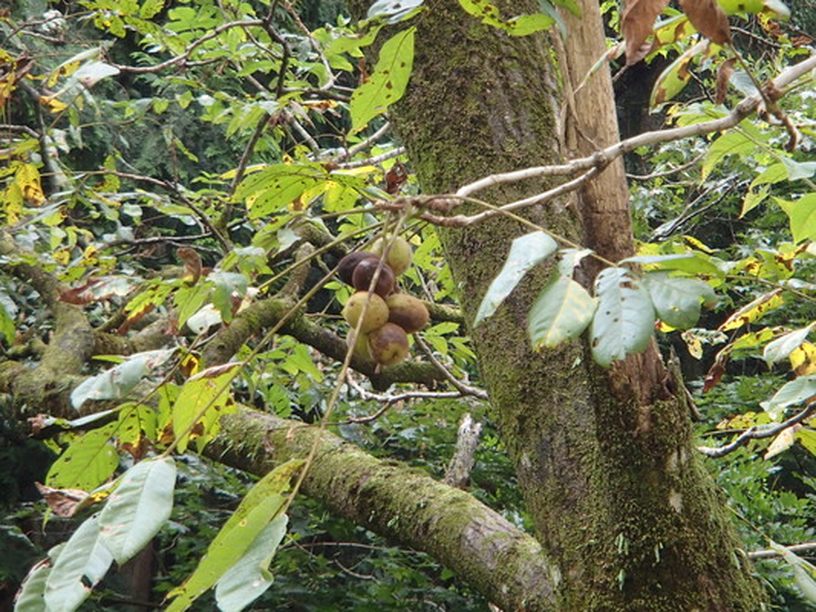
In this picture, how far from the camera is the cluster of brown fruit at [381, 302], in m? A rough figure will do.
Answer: 1.01 m.
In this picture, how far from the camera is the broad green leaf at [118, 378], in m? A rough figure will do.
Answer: 0.96 m.
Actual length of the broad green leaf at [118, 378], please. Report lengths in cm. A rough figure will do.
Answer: I'd say 9 cm.
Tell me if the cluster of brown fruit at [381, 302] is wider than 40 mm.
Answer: yes
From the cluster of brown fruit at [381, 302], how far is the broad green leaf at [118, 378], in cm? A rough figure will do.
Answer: Looks like 22 cm.
